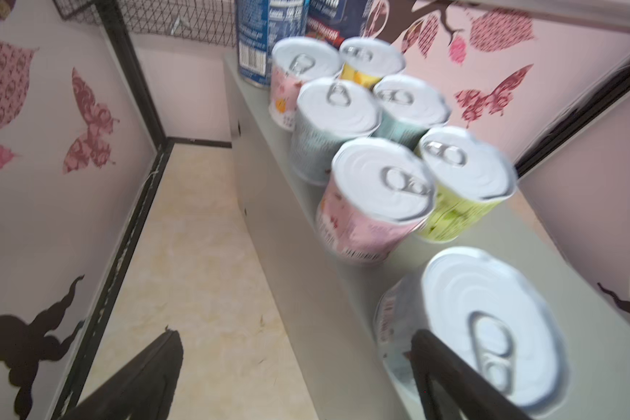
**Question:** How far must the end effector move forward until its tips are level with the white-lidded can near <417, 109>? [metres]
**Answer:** For the fingertips to be even with the white-lidded can near <417, 109>, the arm must advance 0.174 metres.

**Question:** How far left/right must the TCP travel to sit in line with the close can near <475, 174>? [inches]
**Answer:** The off-center distance of the close can near <475, 174> from the gripper centerline is 5.5 inches right.

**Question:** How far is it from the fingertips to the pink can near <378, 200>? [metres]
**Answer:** The distance separating the pink can near <378, 200> from the fingertips is 0.103 metres.

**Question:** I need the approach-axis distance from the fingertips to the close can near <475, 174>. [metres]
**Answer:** Looking down the gripper's axis, the fingertips are behind the close can near <475, 174> by 0.113 metres.

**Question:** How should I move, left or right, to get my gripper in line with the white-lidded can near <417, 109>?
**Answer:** To line up with the white-lidded can near <417, 109>, the gripper must shift right.

